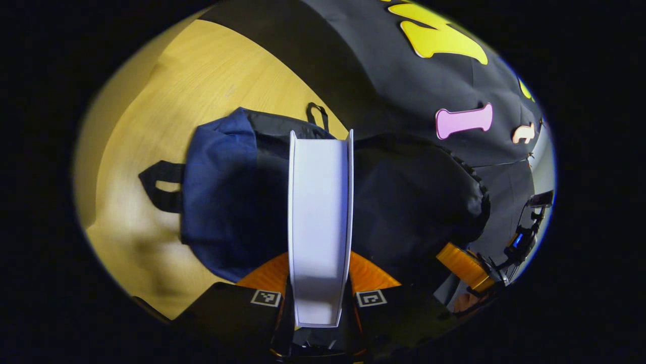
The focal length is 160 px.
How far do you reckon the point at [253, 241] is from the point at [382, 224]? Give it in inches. 6.0 inches
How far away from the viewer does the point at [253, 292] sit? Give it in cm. 6.1 centimeters
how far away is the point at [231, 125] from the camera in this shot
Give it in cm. 16.7 centimeters
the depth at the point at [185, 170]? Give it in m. 0.121 meters
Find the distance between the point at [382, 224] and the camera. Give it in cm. 15.9 centimeters
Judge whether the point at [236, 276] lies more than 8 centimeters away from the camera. Yep
